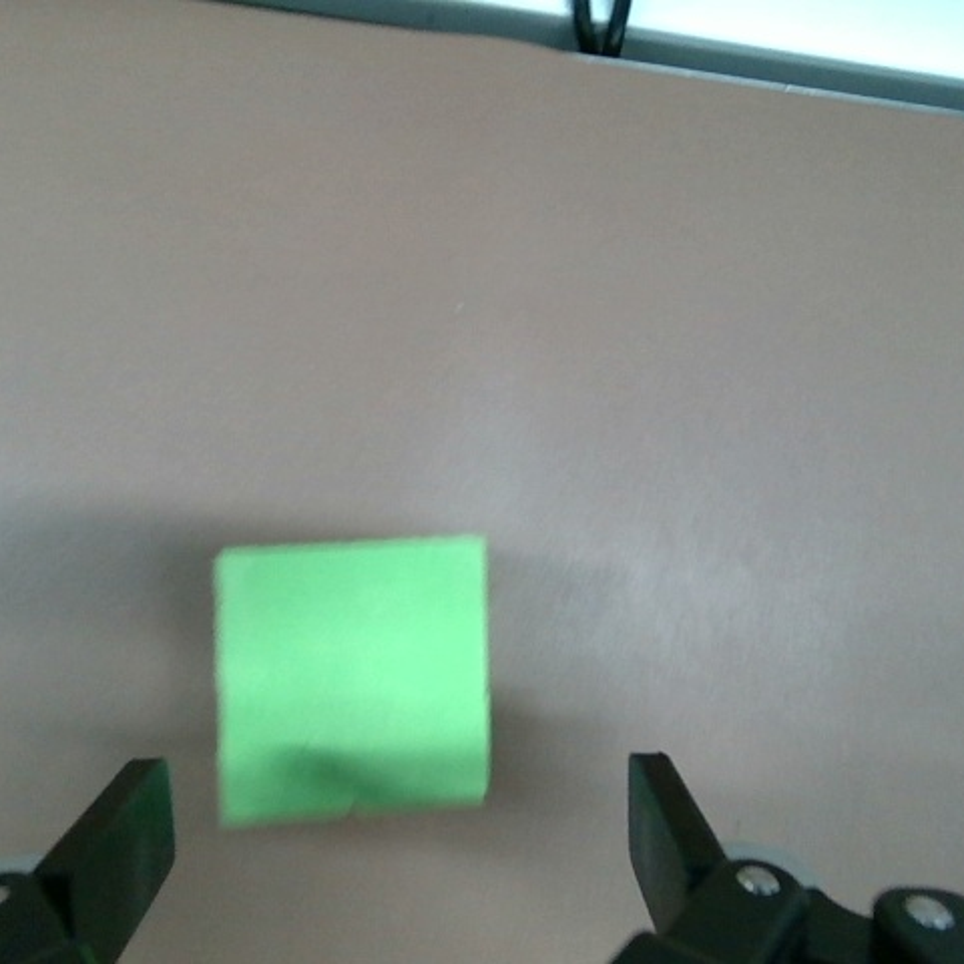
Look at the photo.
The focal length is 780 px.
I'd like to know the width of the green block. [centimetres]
6.0
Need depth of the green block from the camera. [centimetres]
17.1
